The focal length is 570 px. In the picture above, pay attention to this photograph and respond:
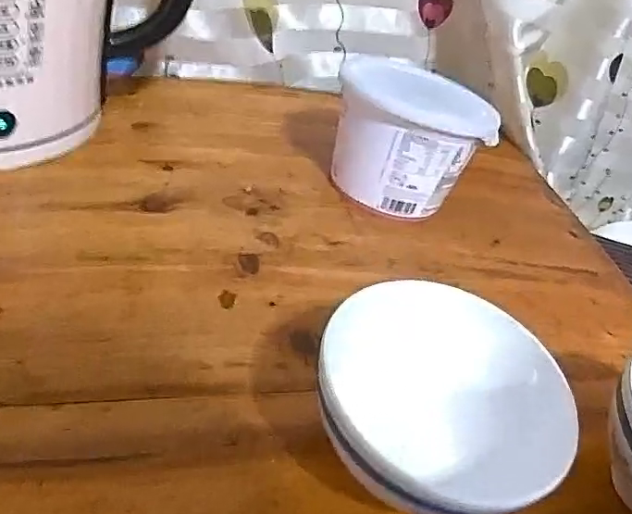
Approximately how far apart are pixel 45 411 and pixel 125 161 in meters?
0.218

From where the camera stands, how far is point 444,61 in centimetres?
64.3

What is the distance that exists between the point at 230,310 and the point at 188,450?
9.0 cm

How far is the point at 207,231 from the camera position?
0.347 m

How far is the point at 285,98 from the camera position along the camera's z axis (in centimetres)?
54.8

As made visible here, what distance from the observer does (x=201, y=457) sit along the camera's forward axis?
226mm

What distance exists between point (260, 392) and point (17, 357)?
120mm

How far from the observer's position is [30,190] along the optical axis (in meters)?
0.346

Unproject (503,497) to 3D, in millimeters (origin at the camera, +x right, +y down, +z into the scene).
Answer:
(66, 80, 176)

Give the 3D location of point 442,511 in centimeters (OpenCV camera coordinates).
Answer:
(4.4, 8.5, 17.7)

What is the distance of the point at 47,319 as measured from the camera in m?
0.264

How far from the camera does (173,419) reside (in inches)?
9.33

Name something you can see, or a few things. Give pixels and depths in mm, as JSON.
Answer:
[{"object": "pink electric kettle", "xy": [21, 41], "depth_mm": 313}, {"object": "lidded white tub", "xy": [410, 143], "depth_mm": 368}]

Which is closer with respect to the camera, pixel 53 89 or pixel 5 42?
pixel 5 42

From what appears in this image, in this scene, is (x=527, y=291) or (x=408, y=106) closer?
(x=408, y=106)

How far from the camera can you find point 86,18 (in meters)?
0.345

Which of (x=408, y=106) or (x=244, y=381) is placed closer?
(x=244, y=381)

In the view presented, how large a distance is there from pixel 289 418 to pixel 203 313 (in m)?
0.076
